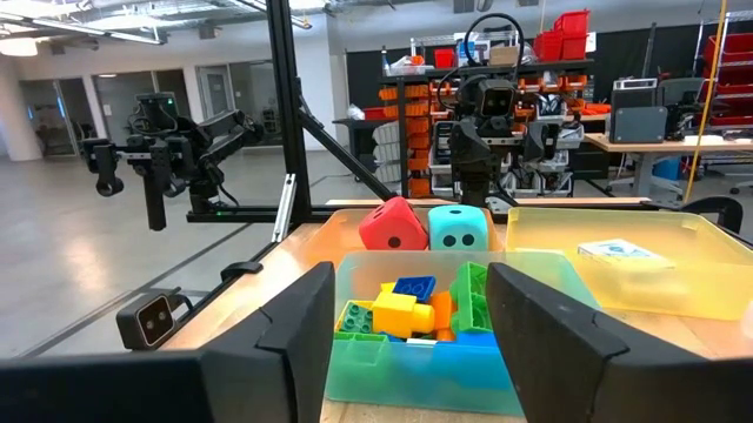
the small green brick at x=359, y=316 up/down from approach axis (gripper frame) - down: 17 centimetres
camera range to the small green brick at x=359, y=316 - 37 centimetres
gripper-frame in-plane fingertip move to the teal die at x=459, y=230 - right: 10 centimetres and down: 14 centimetres
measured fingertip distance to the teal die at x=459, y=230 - 42 centimetres
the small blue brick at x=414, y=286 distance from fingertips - 29 centimetres
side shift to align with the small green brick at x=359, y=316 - left: 3 centimetres
